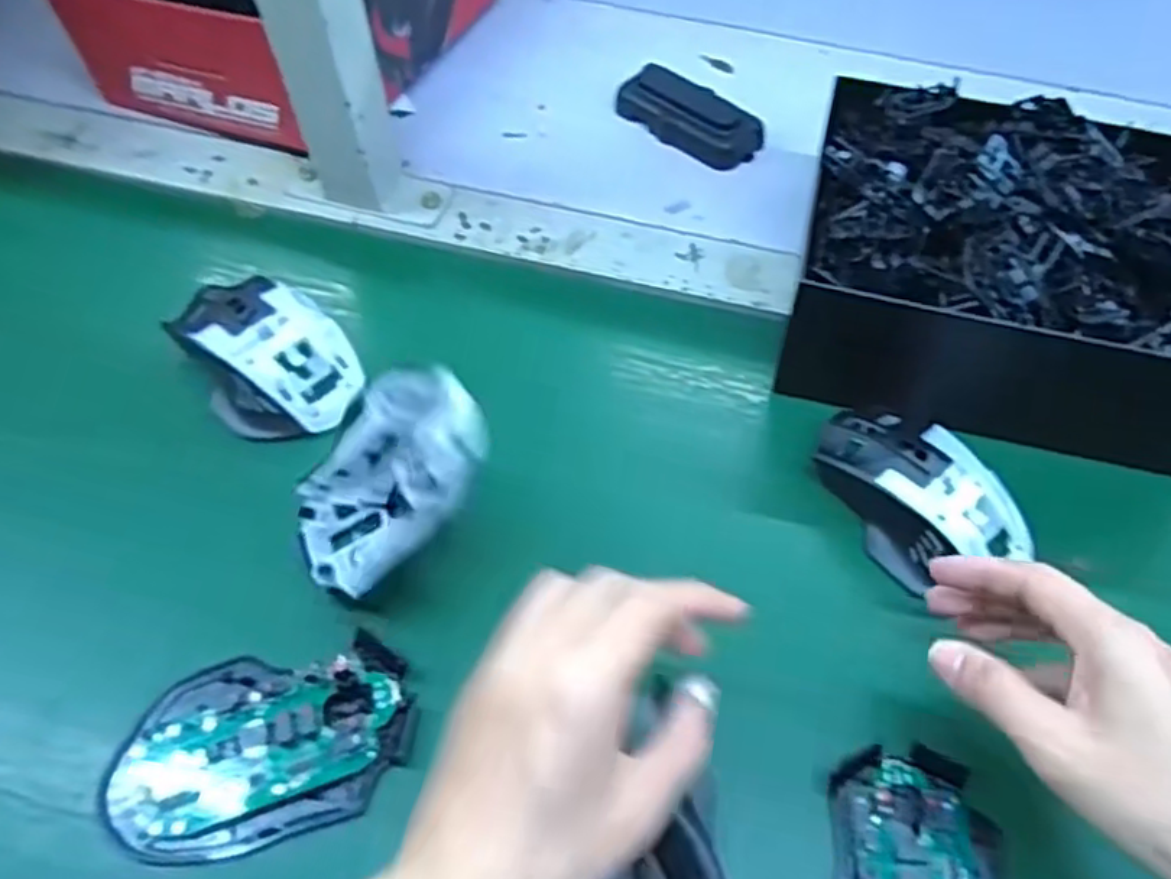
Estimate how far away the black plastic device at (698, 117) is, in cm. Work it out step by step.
Opposite edges: (622, 83), (757, 153)
Physical size: about 10.6 cm
Size in the image = sqrt((757 - 622)^2 + (153 - 83)^2) = 152 px
Focal length: about 880 px
Distance = focal length * physical size / size in the image = 880 * 10.6 / 152 = 61.4 cm
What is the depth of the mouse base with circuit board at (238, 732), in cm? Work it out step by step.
Opposite edges: (98, 810), (417, 699)
Physical size: about 13.7 cm
Size in the image = sqrt((417 - 98)^2 + (810 - 699)^2) = 338 px
Distance = focal length * physical size / size in the image = 880 * 13.7 / 338 = 35.7 cm
